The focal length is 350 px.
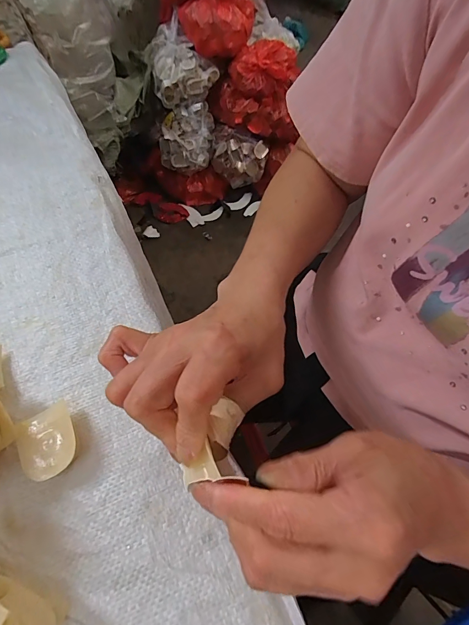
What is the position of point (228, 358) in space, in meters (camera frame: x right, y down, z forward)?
(-0.003, 0.023, 0.180)

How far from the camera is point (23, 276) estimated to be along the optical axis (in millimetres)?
314

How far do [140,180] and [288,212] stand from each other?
1109 mm

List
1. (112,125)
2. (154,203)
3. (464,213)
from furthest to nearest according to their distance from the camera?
(154,203)
(112,125)
(464,213)

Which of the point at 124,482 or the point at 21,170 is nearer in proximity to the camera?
the point at 124,482

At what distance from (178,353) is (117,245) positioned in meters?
0.18

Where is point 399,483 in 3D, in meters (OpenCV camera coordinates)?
(0.073, 0.076, 0.164)

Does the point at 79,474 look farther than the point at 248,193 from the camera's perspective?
No

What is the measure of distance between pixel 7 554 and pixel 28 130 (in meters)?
0.41

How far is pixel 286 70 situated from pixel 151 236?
2.212ft

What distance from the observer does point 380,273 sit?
0.860 feet

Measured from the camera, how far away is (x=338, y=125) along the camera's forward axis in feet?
0.88

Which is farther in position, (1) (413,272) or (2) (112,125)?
(2) (112,125)

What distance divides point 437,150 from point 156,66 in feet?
3.76

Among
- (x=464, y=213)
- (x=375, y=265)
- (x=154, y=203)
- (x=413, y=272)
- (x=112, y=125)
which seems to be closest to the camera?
(x=464, y=213)

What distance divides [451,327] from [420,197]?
8.1 cm

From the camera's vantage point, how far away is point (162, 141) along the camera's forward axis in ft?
3.62

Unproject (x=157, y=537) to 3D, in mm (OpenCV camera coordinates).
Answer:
(-51, 146, 235)

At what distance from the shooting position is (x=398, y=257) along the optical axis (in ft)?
0.78

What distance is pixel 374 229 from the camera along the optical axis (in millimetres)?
248

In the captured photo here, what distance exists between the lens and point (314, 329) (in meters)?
0.36

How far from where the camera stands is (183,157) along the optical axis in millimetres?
1152

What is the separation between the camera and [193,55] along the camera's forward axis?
41.26 inches
